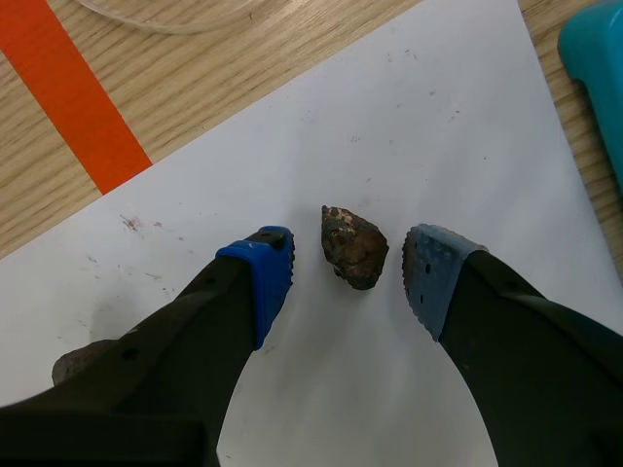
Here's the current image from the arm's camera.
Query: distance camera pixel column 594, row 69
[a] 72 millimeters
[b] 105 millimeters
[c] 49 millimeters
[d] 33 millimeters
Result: b
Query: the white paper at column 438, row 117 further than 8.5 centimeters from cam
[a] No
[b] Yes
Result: b
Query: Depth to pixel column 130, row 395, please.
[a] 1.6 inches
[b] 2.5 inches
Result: b
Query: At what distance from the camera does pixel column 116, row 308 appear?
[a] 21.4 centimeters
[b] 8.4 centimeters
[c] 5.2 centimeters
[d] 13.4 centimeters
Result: d
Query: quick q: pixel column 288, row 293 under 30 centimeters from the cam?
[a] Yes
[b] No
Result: a
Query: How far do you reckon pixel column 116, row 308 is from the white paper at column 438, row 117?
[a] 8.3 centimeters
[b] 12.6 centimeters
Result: b
